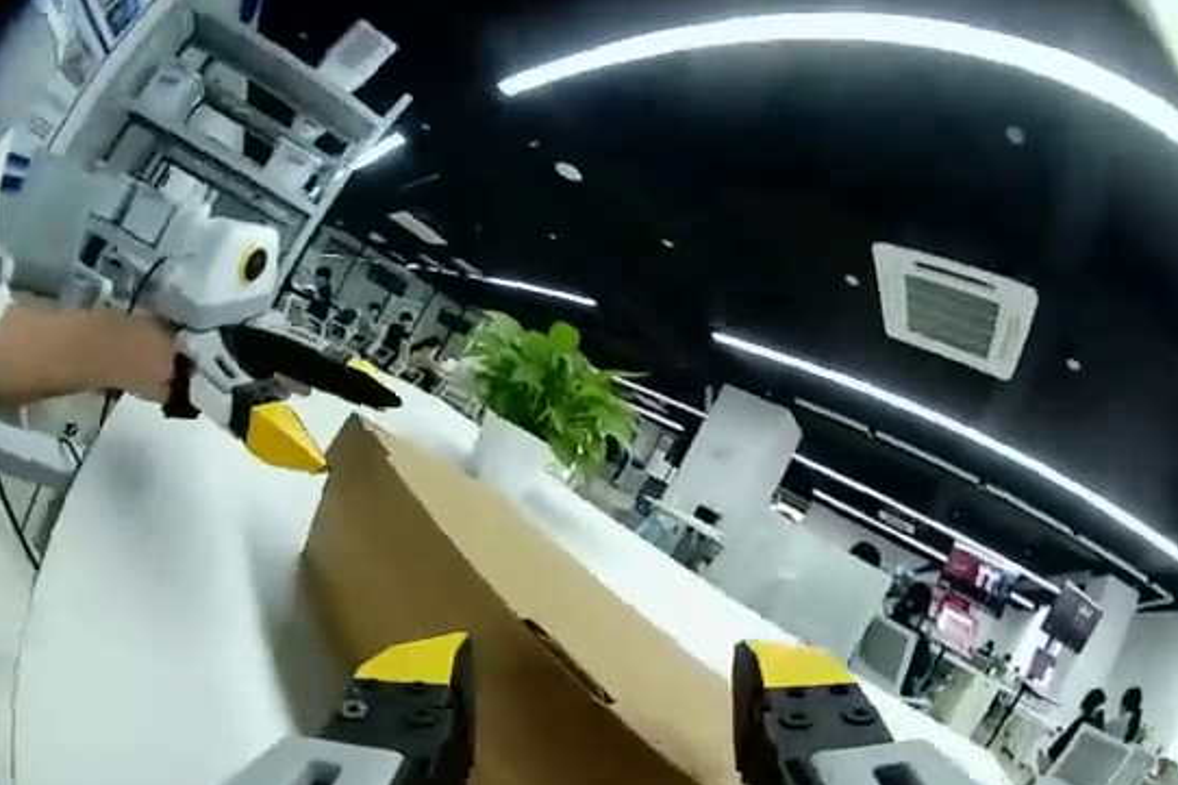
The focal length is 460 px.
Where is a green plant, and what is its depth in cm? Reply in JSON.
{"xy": [535, 377], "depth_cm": 78.2}
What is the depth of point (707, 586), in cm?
103.9
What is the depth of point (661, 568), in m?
0.966
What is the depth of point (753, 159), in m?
2.087
